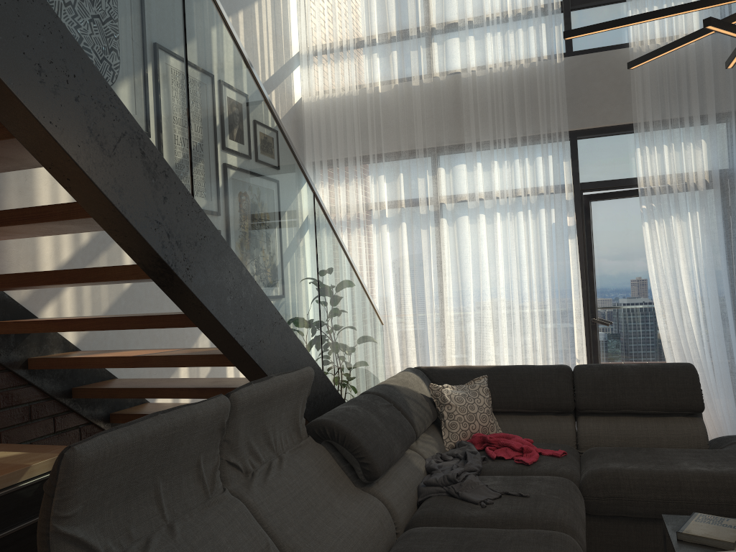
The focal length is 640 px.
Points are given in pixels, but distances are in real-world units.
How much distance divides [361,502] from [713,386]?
11.4ft

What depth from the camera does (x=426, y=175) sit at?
220 inches

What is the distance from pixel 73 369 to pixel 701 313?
425 centimetres

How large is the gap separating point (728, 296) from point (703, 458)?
88.1 inches

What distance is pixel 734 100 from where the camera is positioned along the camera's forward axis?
483 centimetres

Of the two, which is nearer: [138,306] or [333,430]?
[333,430]

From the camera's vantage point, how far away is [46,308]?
9.73ft

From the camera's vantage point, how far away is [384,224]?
5695mm

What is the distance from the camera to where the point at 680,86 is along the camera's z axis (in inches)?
192

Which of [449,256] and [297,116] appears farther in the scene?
[297,116]

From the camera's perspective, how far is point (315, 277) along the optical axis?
3.07 m

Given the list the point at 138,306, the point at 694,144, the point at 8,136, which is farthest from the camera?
the point at 694,144

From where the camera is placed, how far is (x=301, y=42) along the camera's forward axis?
5.90 m

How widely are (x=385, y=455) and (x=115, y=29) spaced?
1801 millimetres

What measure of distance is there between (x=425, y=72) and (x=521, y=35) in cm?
85

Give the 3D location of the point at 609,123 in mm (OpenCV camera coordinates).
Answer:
(1960, -1236, 5181)

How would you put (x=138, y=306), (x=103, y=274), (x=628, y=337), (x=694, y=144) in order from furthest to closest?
1. (x=628, y=337)
2. (x=694, y=144)
3. (x=138, y=306)
4. (x=103, y=274)

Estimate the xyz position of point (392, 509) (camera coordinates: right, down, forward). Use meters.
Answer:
(0.09, 0.89, 2.43)

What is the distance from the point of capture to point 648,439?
3338 mm

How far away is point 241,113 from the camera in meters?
2.45

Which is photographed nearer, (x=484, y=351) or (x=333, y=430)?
(x=333, y=430)

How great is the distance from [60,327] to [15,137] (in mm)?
1151

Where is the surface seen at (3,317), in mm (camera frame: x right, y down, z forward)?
(-1559, 177, 2729)
